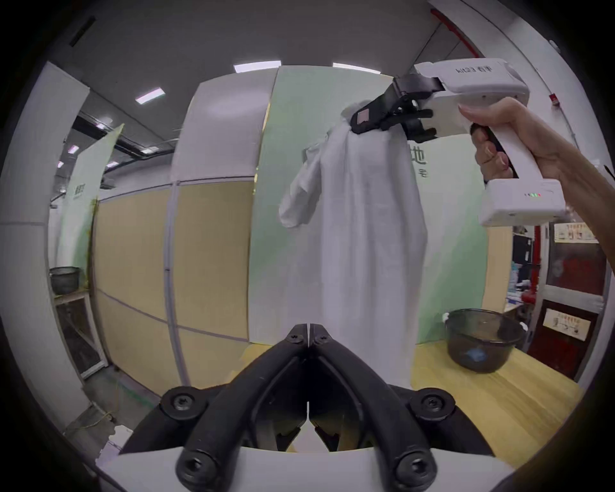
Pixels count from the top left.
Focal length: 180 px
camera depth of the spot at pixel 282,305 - 64.8 centimetres.
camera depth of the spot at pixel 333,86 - 65.2 centimetres.
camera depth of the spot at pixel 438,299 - 63.6 centimetres.
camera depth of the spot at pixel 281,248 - 64.9 centimetres.
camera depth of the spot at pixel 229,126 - 66.9 centimetres.
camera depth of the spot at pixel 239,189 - 65.8 centimetres.
